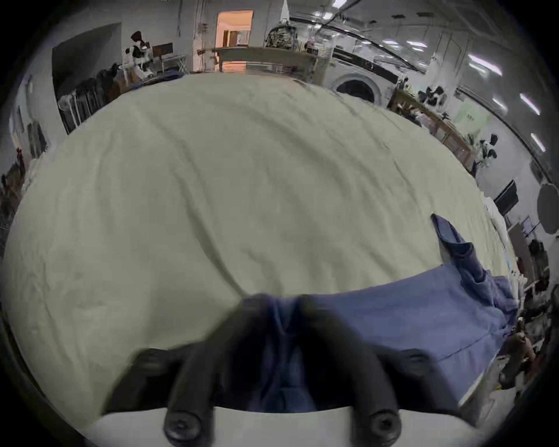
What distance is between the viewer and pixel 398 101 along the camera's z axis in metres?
0.947

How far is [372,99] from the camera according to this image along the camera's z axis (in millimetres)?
980

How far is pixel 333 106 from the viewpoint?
0.354 meters

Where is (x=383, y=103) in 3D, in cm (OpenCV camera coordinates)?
(87.7, -101.3, 97.1)

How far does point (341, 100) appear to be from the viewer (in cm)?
44.3

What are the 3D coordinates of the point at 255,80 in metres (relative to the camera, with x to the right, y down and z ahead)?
(-0.082, -0.492, 0.427)

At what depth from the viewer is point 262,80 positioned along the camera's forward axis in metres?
0.445

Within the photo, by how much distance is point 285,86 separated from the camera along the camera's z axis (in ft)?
1.368

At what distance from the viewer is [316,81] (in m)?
0.983

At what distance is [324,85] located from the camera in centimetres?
95.1

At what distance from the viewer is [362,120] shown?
13.55 inches
